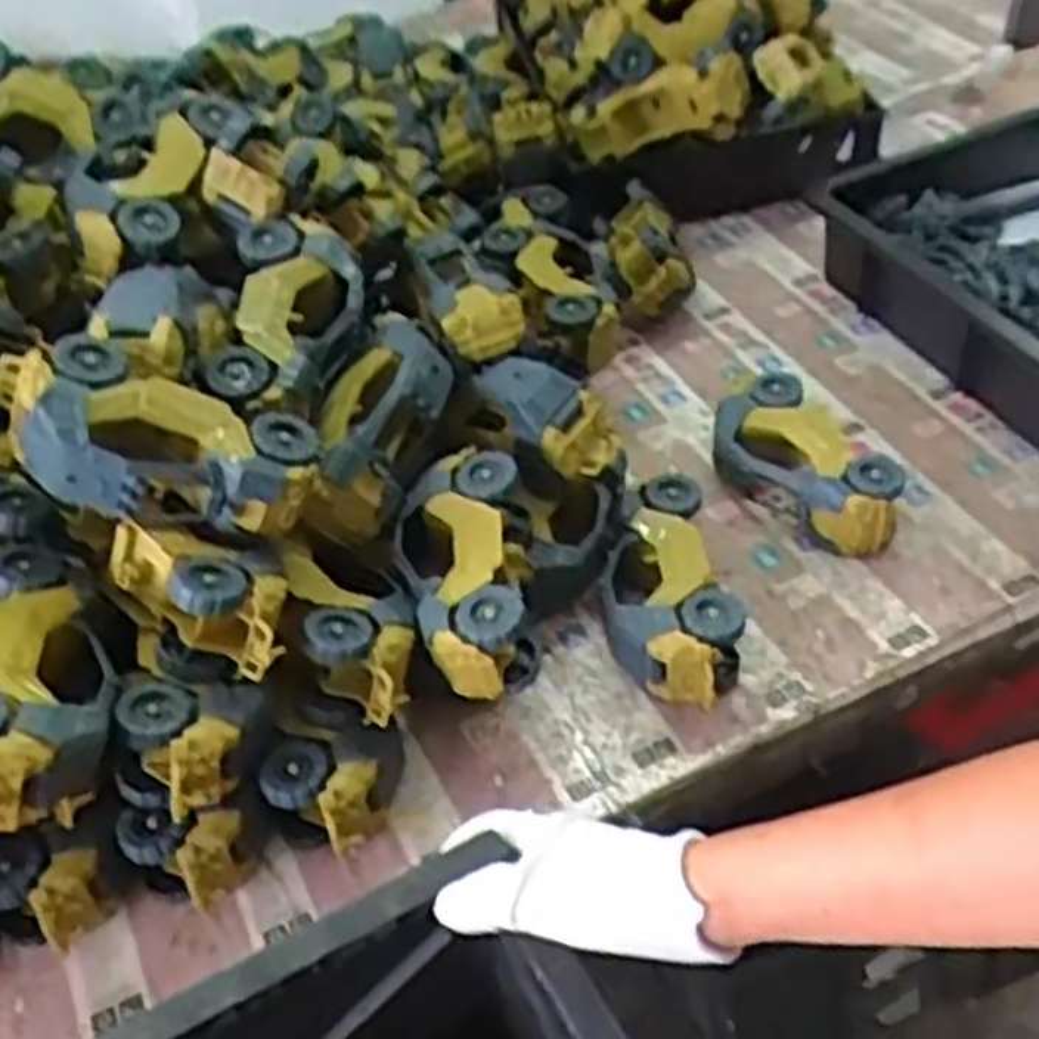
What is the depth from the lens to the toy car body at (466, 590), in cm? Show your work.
Edge pixels: (448, 455), (480, 701)
Physical span parallel to the image plane ≈ 14.7 cm
Apparent span = √((480 − 448)² + (701 − 455)²) = 248 px
Focal length ≈ 1110 px
Distance = focal length × physical span / apparent span = 1110 × 14.7 / 248 = 65.8 cm
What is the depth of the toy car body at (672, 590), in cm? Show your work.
Edge pixels: (626, 487), (709, 706)
Physical span parallel to the image plane ≈ 14.7 cm
Apparent span = √((709 − 626)² + (706 − 487)²) = 234 px
Distance = focal length × physical span / apparent span = 1110 × 14.7 / 234 = 69.7 cm
